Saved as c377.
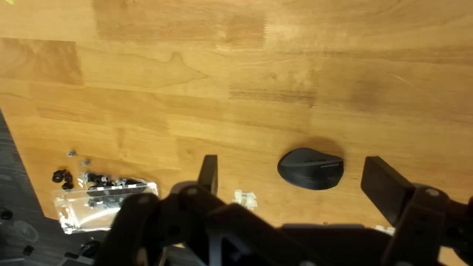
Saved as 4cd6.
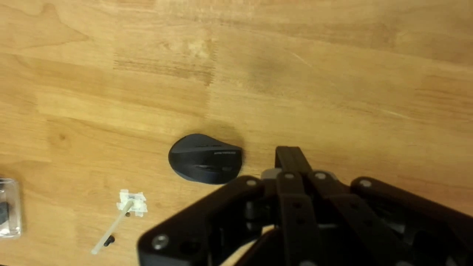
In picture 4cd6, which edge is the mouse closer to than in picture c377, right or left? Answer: left
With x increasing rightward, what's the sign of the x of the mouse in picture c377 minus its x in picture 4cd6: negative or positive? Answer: positive
